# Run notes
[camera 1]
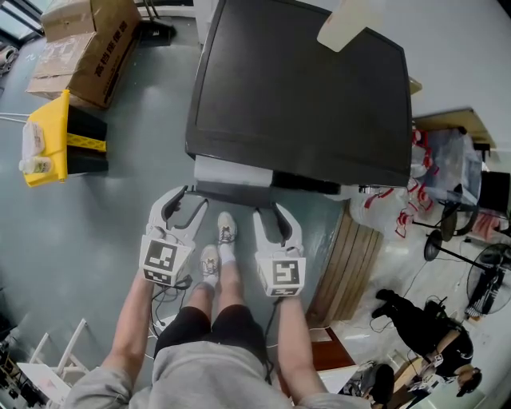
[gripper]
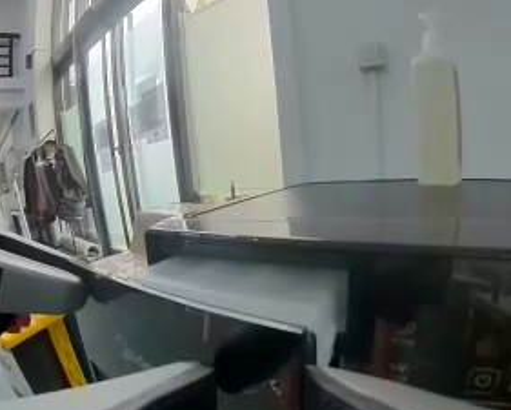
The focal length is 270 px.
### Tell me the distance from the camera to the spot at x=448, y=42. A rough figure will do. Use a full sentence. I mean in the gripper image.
The camera depth at the spot at x=448, y=42 is 0.7 metres.

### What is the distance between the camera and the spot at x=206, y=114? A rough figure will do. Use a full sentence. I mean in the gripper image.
The distance between the camera and the spot at x=206, y=114 comes out to 1.7 metres.

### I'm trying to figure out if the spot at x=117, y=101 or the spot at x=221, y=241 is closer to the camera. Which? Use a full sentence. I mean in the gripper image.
In the comparison between the spot at x=117, y=101 and the spot at x=221, y=241, the closer to the camera is the spot at x=221, y=241.

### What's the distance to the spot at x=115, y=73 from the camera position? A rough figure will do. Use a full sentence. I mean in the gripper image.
From where the picture was taken, the spot at x=115, y=73 is about 2.2 metres away.

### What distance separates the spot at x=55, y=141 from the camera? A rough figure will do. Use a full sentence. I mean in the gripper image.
From the look of it, the spot at x=55, y=141 is 2.5 metres from the camera.

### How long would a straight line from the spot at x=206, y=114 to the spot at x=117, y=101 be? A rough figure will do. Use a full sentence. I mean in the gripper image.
Measured in 3D, the distance from the spot at x=206, y=114 to the spot at x=117, y=101 is 1.1 metres.

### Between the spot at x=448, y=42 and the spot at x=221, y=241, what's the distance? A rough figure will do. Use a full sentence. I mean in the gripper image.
A straight line from the spot at x=448, y=42 to the spot at x=221, y=241 would be 0.9 metres long.

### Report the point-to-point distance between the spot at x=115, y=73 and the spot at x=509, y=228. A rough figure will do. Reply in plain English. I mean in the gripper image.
Straight-line distance, the spot at x=115, y=73 to the spot at x=509, y=228: 2.7 metres.

